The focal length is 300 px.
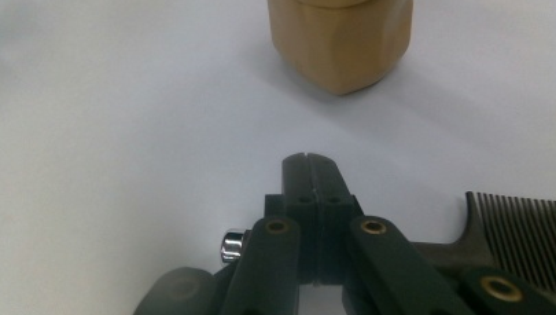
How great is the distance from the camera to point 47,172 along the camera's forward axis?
0.195 metres

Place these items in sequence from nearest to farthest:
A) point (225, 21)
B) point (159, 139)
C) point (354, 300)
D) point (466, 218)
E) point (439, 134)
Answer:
1. point (354, 300)
2. point (466, 218)
3. point (439, 134)
4. point (159, 139)
5. point (225, 21)

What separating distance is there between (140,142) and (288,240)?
161 millimetres

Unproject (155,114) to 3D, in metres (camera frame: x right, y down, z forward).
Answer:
(-0.083, -0.029, 0.203)

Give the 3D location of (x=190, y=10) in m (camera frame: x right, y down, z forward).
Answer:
(-0.074, -0.123, 0.250)

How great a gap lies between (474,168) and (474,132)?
0.071ft

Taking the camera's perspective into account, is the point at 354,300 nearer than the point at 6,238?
Yes

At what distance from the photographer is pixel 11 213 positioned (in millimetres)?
184

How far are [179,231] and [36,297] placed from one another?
0.082 m

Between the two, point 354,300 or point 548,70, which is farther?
point 548,70

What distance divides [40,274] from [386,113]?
8.41 inches

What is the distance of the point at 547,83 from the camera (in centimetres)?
16.6

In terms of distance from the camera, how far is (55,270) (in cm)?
16.3

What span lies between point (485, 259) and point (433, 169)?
53mm

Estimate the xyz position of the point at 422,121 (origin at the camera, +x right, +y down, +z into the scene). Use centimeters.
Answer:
(8.1, -2.0, 16.8)

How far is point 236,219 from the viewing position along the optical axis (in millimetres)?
159

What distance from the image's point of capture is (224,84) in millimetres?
205

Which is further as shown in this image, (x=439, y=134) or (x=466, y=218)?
(x=439, y=134)

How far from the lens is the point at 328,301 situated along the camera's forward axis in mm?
133

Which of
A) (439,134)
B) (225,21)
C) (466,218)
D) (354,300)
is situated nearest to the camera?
(354,300)

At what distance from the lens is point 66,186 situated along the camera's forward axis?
187 mm

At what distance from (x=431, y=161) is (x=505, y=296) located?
0.116m

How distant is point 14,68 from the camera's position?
0.830 feet
